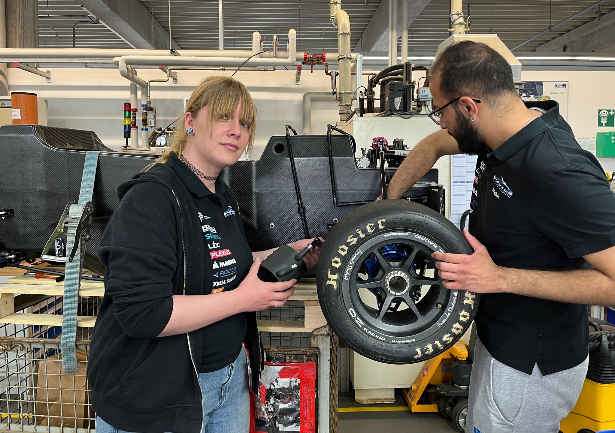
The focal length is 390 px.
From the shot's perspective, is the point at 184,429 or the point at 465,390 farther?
the point at 465,390

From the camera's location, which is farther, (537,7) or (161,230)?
(537,7)

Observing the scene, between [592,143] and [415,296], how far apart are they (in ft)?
13.4

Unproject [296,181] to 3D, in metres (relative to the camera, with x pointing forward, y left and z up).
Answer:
(1.35, 0.04, 0.12)

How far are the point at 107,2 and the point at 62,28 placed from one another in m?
2.58

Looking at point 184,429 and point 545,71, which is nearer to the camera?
point 184,429

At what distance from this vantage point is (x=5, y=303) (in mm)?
1459

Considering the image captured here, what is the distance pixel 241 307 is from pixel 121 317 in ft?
0.92

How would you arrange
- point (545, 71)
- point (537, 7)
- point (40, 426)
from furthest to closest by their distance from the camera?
point (537, 7) → point (545, 71) → point (40, 426)

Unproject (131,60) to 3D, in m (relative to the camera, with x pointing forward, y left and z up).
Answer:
(3.27, 1.46, 1.29)

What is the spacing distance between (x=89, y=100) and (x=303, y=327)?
12.9 ft

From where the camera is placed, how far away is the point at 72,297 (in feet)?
4.21

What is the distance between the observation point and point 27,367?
2025mm

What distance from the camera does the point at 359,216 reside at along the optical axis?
3.44ft

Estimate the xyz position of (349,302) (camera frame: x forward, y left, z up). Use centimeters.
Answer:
(106, -11, -23)

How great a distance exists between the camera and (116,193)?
1.36 metres

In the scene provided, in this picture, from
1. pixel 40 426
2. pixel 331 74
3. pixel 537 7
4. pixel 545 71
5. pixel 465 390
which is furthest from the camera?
pixel 537 7

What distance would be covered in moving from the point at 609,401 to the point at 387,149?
5.57 feet

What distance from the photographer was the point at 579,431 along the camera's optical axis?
2039 mm

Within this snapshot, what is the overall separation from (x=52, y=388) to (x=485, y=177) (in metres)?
1.65

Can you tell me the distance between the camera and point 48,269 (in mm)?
1560

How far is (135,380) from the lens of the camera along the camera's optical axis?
0.96 meters

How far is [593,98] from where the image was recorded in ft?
13.5
